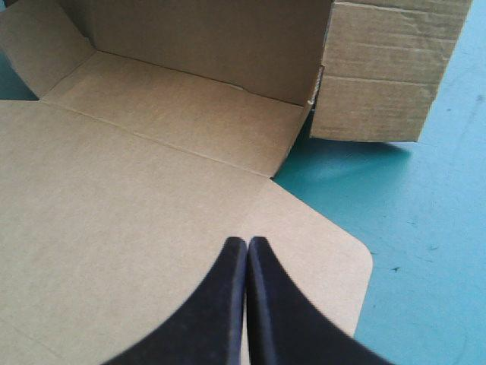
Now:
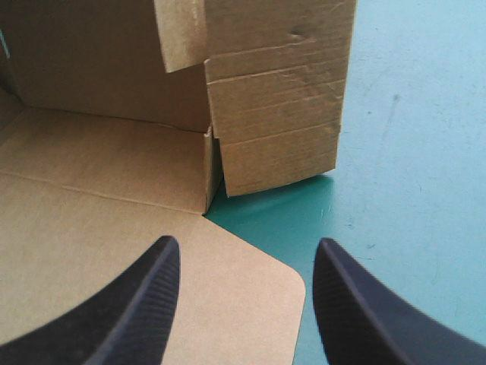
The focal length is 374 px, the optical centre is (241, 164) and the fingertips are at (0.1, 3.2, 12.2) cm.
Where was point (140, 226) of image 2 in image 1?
[209, 180]
